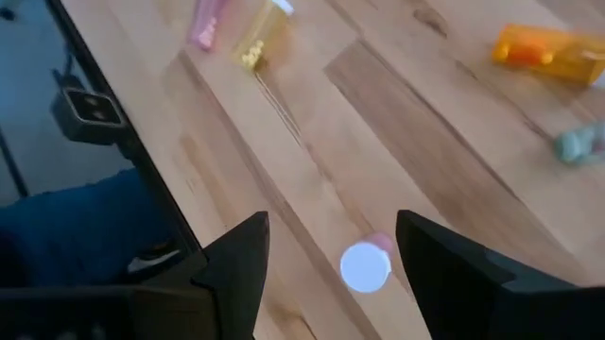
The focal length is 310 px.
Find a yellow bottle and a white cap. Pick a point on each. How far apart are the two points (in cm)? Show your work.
Yellow bottle: pixel (563, 55), depth ≈ 18.4 cm
White cap: pixel (364, 260), depth ≈ 16.7 cm
Gap in the image plane ≈ 17.3 cm
Depth gap = 18.4 − 16.7 = 1.7 cm
Straight-line distance = √(gap in the image plane² + depth gap²) = √(17.3² + 1.7²) = 17.4 cm
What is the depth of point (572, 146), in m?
0.180
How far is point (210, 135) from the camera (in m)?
0.280
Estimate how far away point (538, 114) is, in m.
0.195
